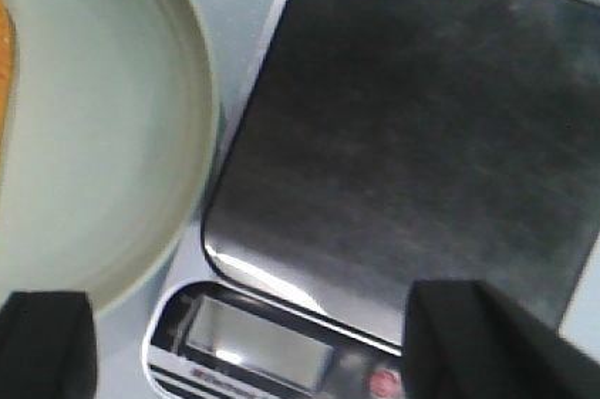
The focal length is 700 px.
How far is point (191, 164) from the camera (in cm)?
28.0
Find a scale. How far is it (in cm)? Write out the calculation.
Pixel: (445, 110)
Opposite edges: (224, 143), (577, 279)
Size in the image = √((577 − 224)² + (279 − 143)²) = 378 px
True size ≈ 13.6 cm
Distance = focal length × true size / size in the image = 700 × 13.6 / 378 = 25.2 cm
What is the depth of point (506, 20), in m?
0.253
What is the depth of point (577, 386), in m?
0.081
